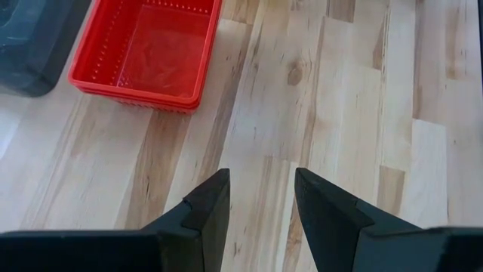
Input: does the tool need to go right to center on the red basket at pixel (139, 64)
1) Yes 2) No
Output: 2
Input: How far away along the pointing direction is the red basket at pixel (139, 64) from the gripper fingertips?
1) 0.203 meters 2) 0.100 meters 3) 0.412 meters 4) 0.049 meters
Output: 1
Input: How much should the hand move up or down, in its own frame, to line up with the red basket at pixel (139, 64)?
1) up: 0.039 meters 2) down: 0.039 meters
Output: 1
